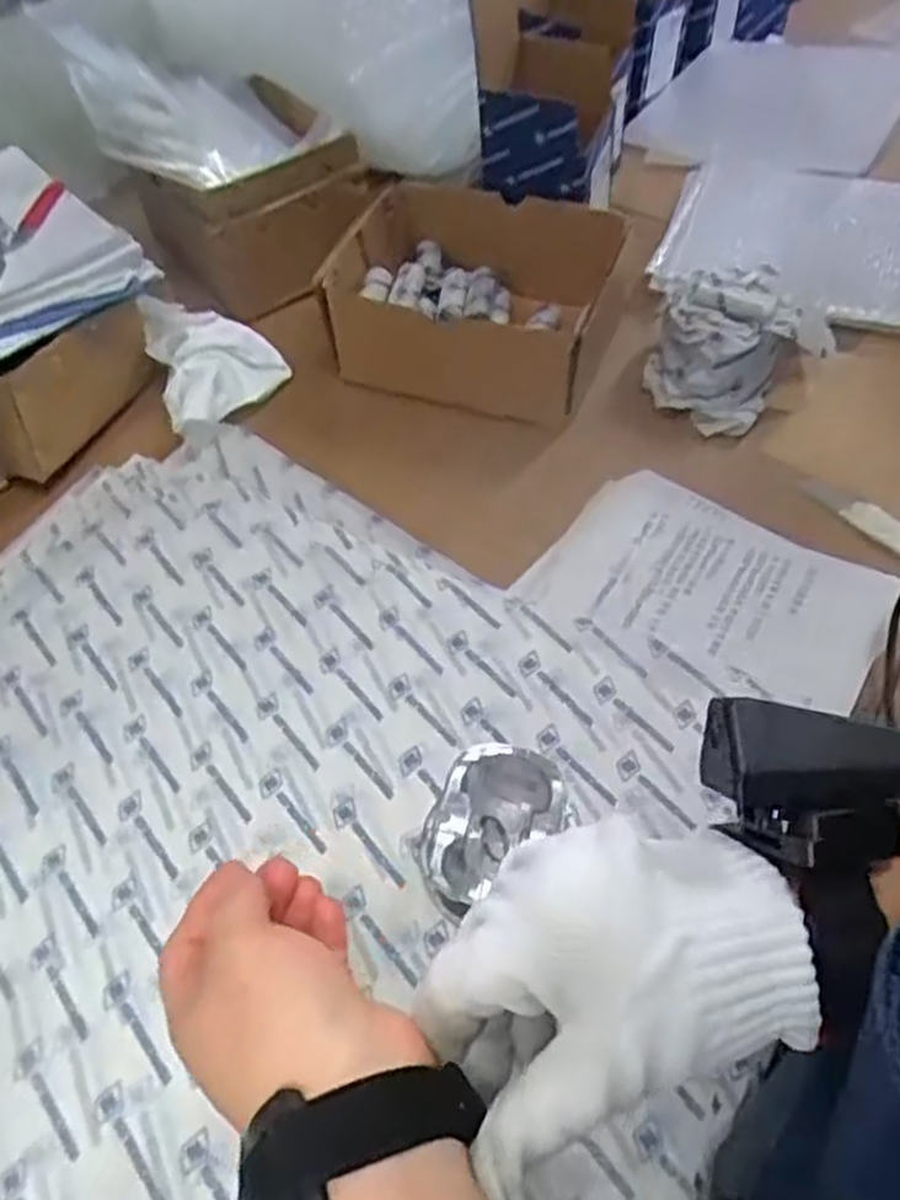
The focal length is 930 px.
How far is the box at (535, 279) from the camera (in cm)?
73.3
